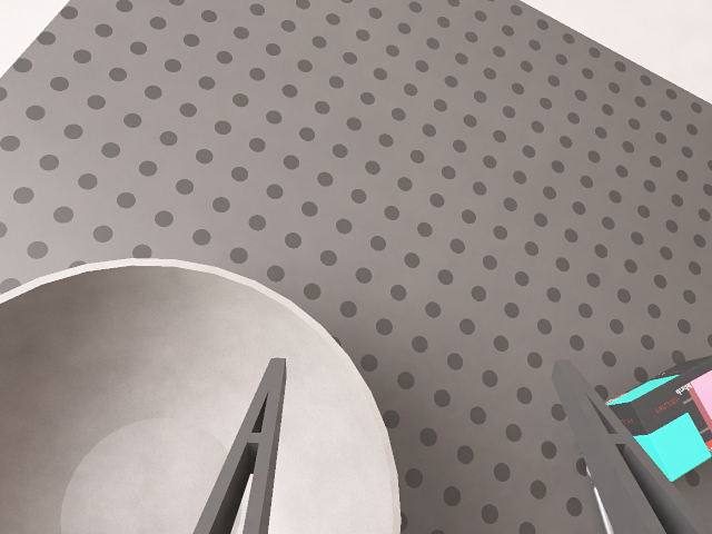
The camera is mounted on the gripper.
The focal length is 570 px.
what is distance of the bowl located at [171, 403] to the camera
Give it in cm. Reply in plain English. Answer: About 27.0 centimeters.
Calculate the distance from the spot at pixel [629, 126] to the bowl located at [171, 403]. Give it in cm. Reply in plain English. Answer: About 35.1 centimeters.
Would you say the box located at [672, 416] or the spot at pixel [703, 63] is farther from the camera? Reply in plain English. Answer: Probably the spot at pixel [703, 63].
